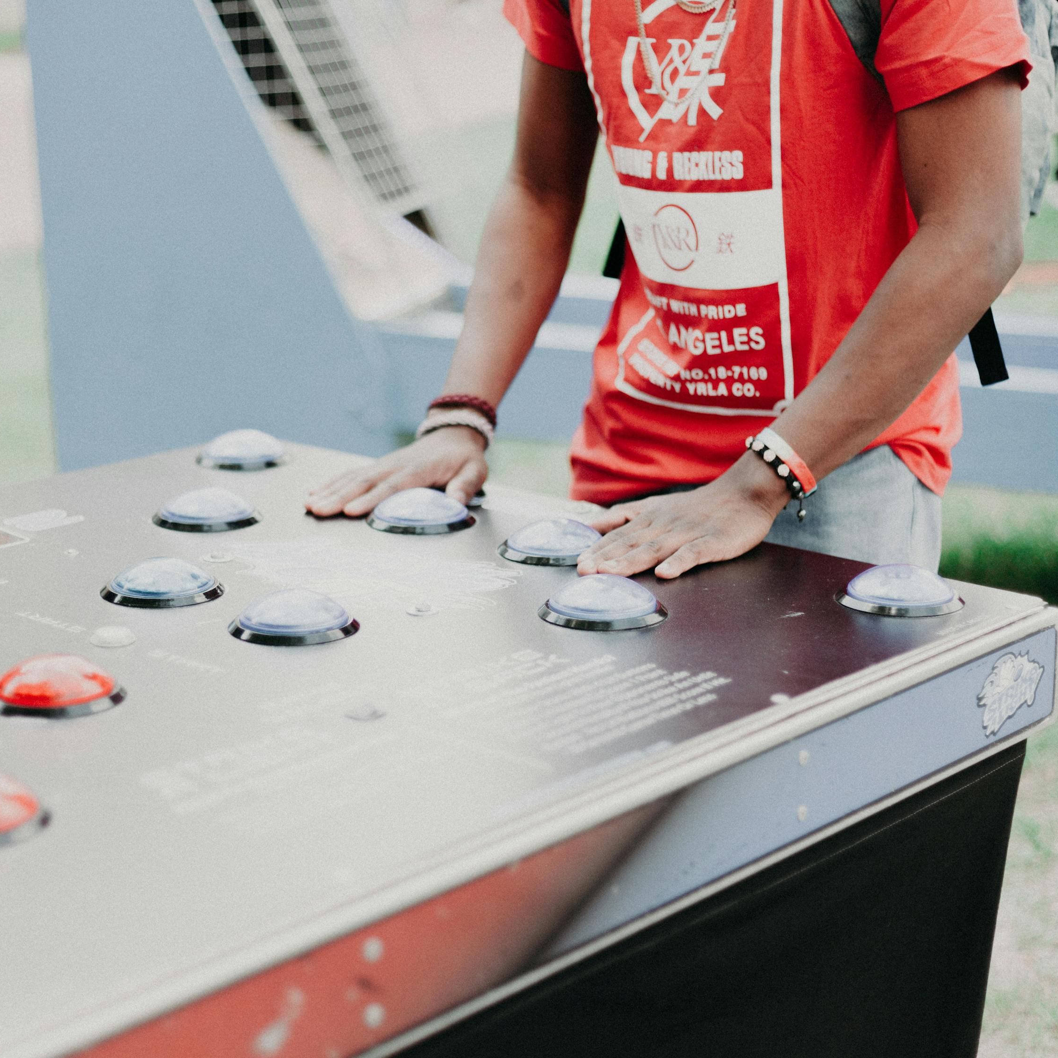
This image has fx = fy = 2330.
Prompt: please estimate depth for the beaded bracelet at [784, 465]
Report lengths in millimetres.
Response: 1953 mm

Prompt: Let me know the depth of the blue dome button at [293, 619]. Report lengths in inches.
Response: 65.3 in

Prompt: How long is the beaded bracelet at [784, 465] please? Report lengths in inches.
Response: 2.7 in

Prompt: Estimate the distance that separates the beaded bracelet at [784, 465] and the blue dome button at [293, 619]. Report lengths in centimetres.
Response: 50.5 cm

